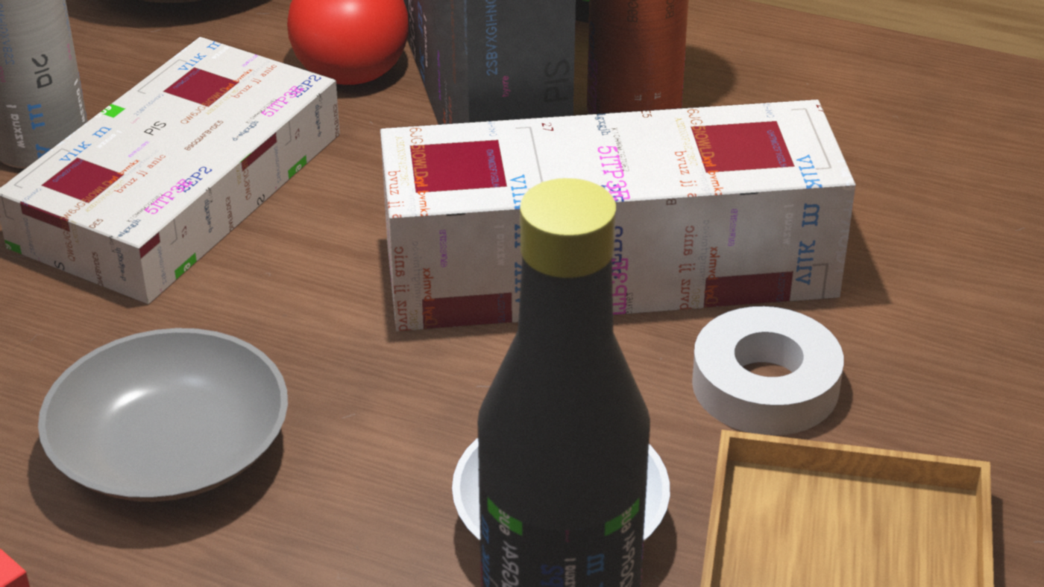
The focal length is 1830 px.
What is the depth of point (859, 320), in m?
0.890
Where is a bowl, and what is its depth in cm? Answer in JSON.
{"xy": [163, 414], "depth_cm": 83.3}
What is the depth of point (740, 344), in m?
0.853
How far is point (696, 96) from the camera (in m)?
1.042
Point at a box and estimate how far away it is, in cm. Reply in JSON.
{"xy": [670, 189], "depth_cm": 85.4}
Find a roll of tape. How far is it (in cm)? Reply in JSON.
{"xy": [767, 395], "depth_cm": 82.0}
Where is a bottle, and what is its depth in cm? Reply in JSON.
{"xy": [564, 411], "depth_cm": 60.3}
